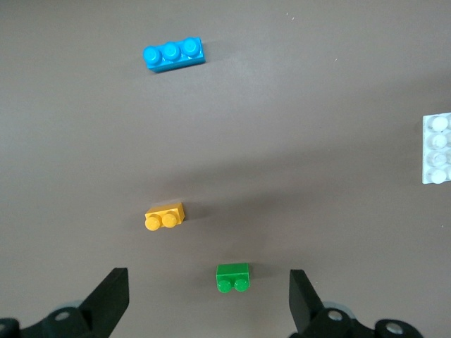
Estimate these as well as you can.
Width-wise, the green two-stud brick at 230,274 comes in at 62 millimetres.
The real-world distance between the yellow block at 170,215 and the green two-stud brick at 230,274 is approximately 167 millimetres.
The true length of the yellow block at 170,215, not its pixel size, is 71 millimetres.
